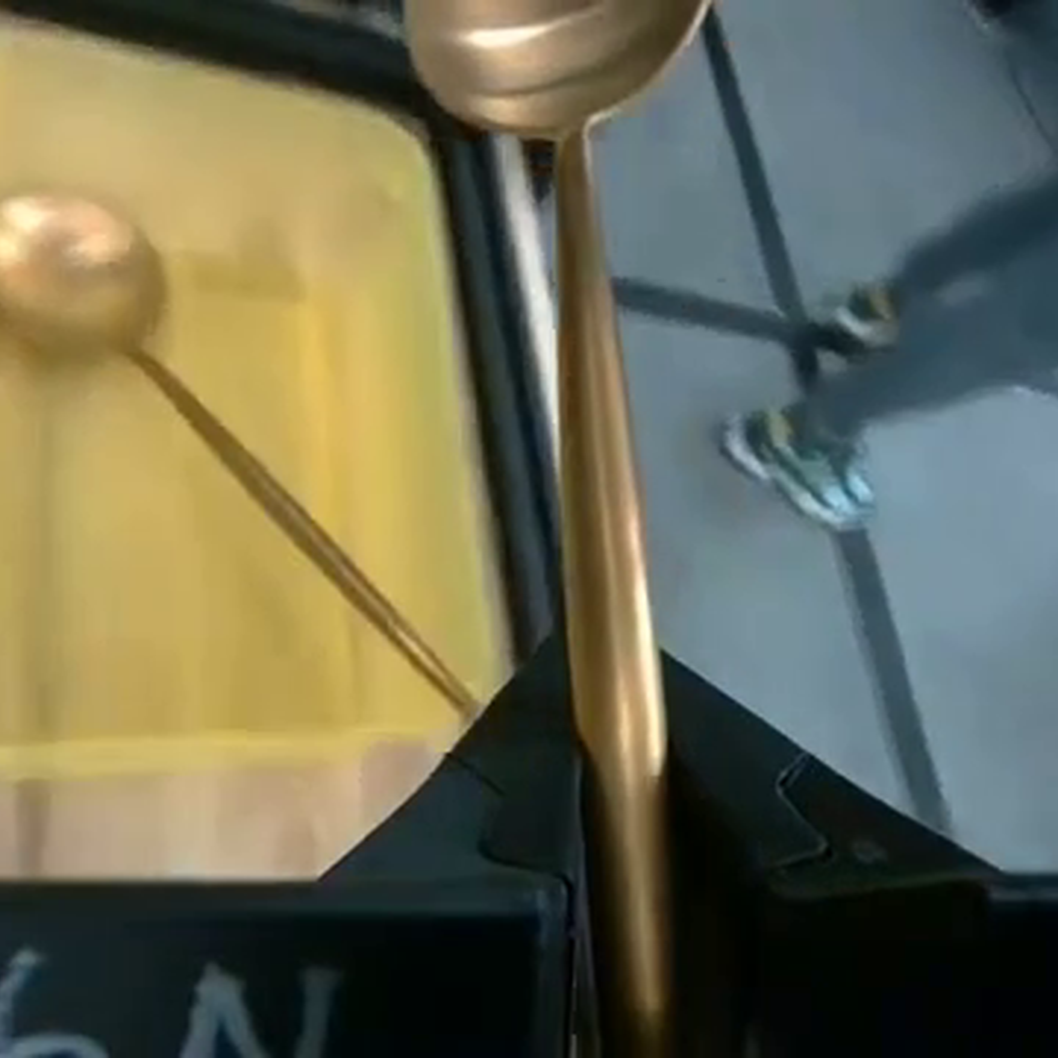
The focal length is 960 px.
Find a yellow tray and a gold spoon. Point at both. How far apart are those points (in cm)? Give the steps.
Yellow tray: at (121, 636), depth ≈ 25.8 cm
Gold spoon: at (69, 260), depth ≈ 27.5 cm
Offset in the image plane ≈ 10.9 cm
Depth offset = 27.5 - 25.8 = 1.7 cm
Total distance = sqrt(offset in the image plane^2 + depth offset^2) = sqrt(10.9^2 + 1.7^2) = 11.0 cm
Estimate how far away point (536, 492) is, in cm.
32.5
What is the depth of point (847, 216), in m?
2.057
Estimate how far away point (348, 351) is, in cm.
31.7
